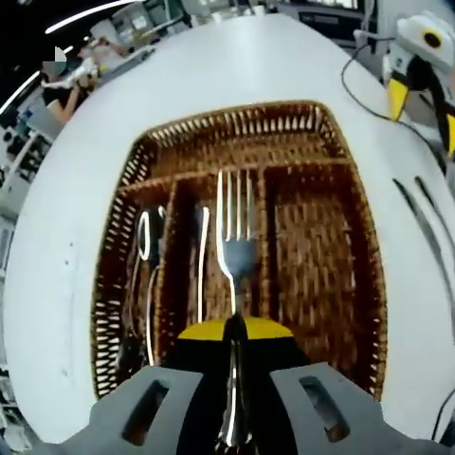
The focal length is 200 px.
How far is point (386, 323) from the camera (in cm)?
9.2
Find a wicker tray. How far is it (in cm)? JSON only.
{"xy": [317, 283], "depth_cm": 15.7}
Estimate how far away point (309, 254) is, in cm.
16.8
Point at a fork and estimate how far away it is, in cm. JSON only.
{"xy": [237, 242], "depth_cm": 13.0}
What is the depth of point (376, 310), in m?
0.104
